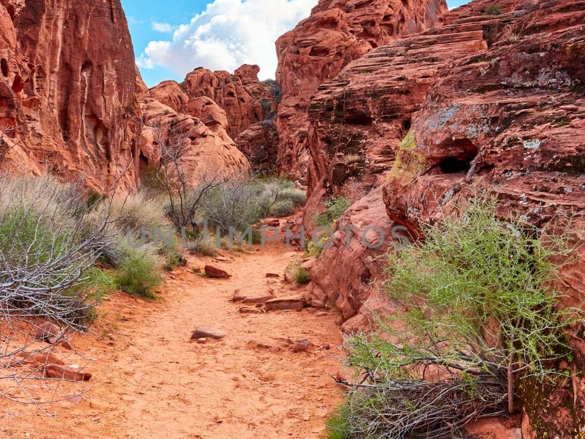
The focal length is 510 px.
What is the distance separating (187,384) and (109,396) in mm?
771

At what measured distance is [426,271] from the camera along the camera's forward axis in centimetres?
321

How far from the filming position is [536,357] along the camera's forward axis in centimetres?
263

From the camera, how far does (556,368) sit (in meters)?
2.77

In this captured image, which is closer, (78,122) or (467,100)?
(467,100)

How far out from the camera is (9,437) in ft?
10.4

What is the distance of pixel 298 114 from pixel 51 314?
25.3 metres

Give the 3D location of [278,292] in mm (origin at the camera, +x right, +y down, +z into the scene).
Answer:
(-235, 1151, 8087)

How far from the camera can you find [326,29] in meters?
27.4

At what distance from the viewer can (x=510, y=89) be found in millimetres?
4689

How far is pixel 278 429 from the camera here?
12.9 feet

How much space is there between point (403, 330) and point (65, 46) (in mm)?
12719

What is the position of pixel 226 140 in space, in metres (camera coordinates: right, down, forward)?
(-3.10, -3.67, 24.01)

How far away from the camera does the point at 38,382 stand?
13.6ft

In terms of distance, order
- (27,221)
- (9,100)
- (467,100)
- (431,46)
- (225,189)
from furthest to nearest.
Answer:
(225,189)
(431,46)
(9,100)
(27,221)
(467,100)

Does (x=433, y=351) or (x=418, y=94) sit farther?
(x=418, y=94)

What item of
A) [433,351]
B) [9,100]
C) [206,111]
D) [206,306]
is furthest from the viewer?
[206,111]

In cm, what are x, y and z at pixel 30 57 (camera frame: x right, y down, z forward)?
(-648, -398, 1246)

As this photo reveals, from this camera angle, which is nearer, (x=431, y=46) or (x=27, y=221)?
(x=27, y=221)

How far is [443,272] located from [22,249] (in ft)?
14.2

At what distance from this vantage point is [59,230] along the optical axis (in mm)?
6755

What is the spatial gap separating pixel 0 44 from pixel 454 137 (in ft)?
33.9

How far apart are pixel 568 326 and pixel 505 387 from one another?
25.5 inches
